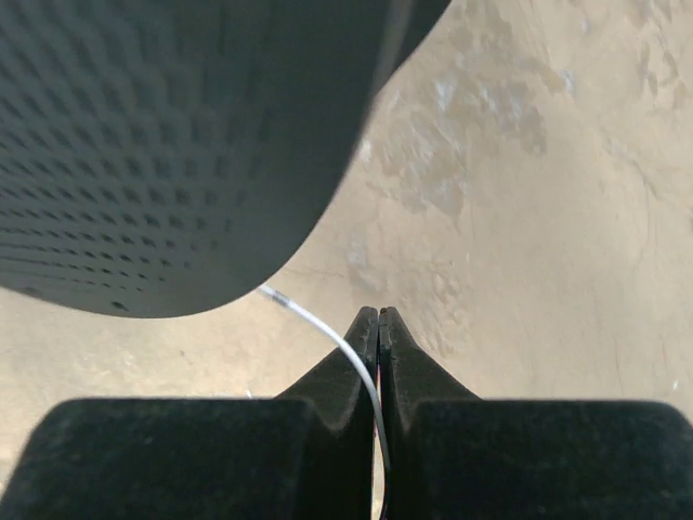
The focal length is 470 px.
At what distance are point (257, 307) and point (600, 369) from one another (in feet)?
0.871

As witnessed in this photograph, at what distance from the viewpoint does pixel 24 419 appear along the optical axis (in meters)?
0.302

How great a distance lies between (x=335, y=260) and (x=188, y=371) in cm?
12.0

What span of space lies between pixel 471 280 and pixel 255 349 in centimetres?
16.0

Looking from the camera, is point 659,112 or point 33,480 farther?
point 659,112

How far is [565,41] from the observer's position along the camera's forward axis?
353mm

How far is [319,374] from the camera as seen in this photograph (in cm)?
9.3

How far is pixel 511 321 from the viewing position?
0.342 meters

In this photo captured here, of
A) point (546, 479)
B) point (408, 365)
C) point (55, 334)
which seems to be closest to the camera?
point (546, 479)

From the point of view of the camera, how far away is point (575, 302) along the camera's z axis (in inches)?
13.76

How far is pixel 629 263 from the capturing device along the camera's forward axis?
356 mm

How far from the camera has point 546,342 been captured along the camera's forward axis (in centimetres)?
34.6

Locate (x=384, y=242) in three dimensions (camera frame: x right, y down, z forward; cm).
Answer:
(2.8, -1.2, 33.2)

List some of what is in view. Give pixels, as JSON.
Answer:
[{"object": "thin white cable", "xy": [332, 335]}]

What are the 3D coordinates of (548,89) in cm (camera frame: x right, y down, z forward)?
(15.5, -13.1, 35.0)

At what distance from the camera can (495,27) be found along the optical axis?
0.346 metres

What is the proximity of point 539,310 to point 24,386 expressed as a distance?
1.149 feet

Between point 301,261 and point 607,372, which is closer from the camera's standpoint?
point 301,261
